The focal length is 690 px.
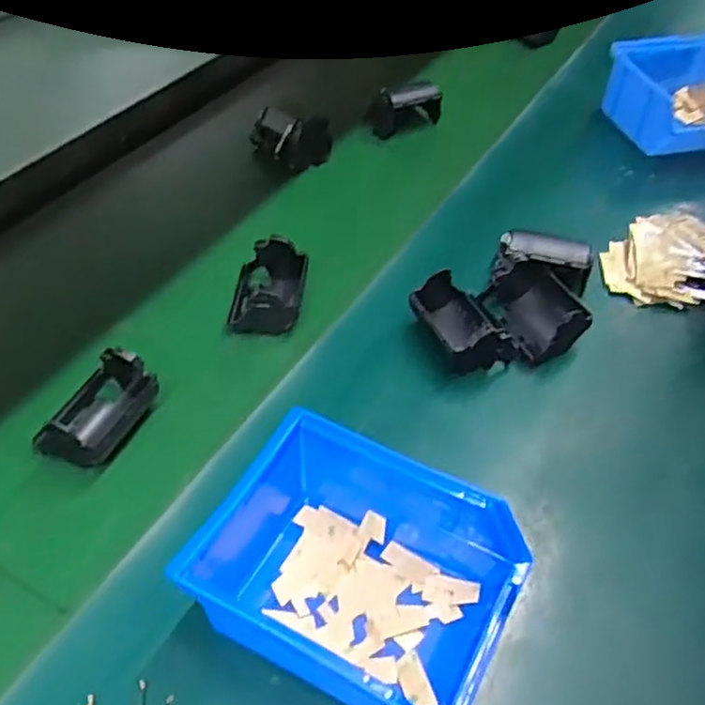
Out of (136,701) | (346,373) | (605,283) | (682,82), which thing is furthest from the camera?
(682,82)

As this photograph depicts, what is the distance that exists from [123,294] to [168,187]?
144 mm

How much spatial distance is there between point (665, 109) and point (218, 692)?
59.7 cm

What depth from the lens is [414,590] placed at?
14.15 inches

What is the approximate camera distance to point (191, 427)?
0.450 m

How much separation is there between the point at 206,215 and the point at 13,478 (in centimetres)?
30.0

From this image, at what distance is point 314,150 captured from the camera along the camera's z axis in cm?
66.7

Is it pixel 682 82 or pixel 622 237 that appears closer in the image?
pixel 622 237

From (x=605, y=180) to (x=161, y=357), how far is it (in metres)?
0.427

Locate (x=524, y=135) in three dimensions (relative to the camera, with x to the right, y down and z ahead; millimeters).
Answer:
(170, -213, 685)

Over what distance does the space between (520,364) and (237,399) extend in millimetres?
198

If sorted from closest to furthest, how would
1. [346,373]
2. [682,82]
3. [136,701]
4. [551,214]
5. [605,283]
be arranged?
1. [136,701]
2. [346,373]
3. [605,283]
4. [551,214]
5. [682,82]

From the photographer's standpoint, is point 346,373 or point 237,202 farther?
point 237,202

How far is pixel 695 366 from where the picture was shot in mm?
485

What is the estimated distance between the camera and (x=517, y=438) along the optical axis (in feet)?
1.514

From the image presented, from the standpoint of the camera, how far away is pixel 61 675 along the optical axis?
0.328m

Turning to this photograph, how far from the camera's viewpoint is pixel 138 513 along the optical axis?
411mm

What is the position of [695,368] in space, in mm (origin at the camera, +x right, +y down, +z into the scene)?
(245, 11, 482)

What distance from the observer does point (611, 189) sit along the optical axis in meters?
0.625

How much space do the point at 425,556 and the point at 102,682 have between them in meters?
0.172

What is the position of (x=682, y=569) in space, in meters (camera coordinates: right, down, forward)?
(0.192, 0.126, 0.385)

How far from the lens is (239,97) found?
29.94 inches

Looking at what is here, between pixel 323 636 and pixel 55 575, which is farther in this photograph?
pixel 55 575
